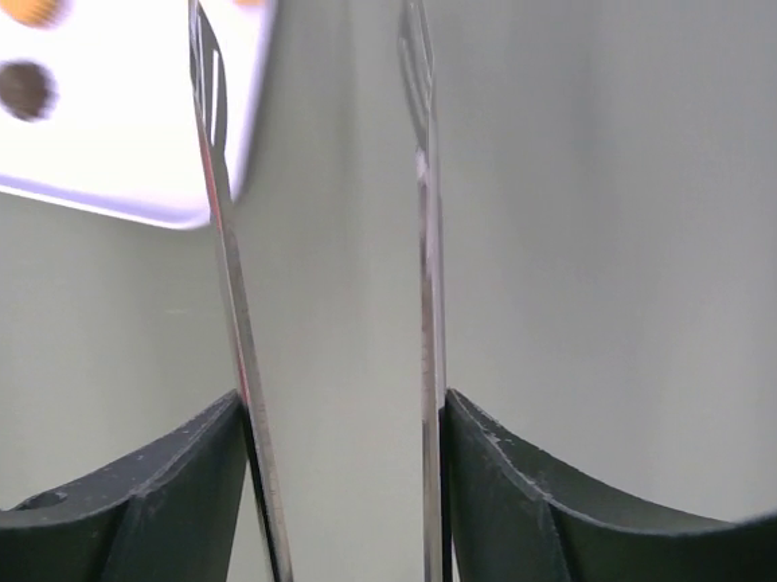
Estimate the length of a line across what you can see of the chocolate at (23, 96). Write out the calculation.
Physical span ~ 2.9 cm
Endpoints: (23, 62), (23, 118)
Apparent span = 118 - 62 = 56 px
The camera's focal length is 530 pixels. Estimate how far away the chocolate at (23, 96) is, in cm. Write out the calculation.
Depth = focal length * physical span / apparent span = 530 * 2.9 / 56 = 27.4 cm
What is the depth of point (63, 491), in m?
0.077
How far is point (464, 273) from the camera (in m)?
0.297
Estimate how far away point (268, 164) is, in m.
0.286
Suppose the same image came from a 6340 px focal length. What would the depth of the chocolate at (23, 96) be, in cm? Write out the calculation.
Depth = focal length * physical span / apparent span = 6340 * 2.9 / 56 = 328.3 cm
